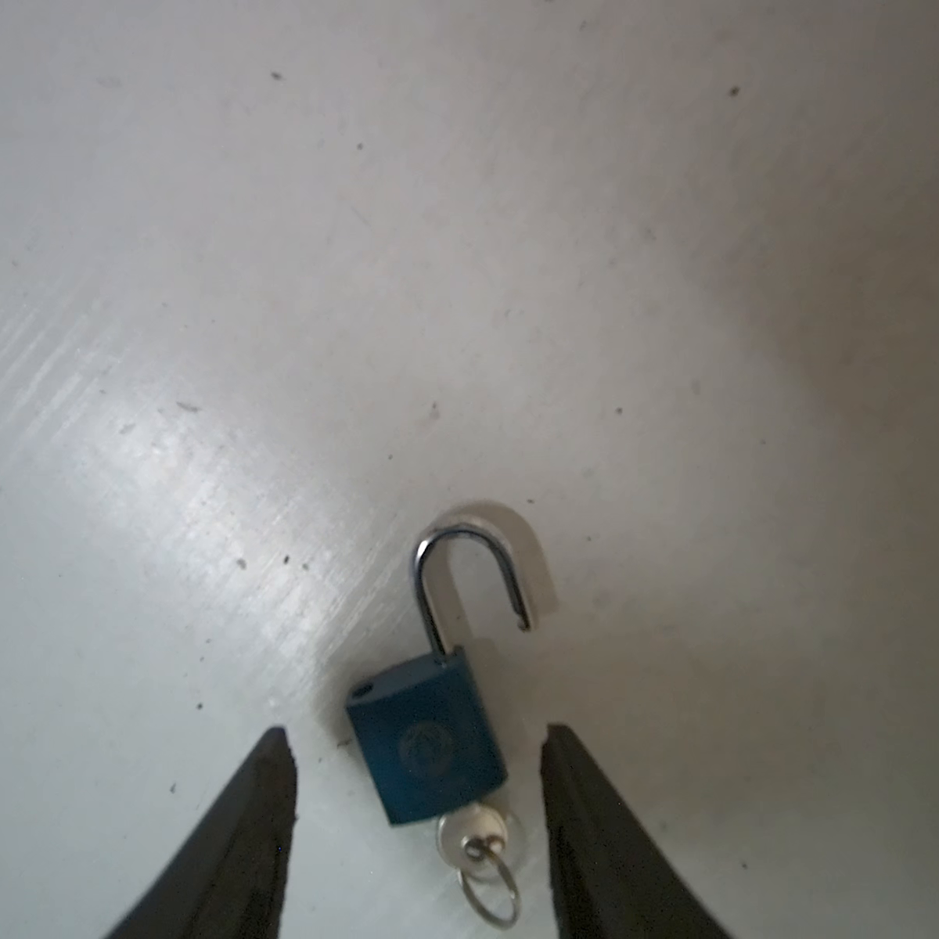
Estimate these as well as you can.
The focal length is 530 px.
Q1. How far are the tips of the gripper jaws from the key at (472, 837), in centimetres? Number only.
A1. 3.3

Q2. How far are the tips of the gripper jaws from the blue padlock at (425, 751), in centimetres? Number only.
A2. 0.7

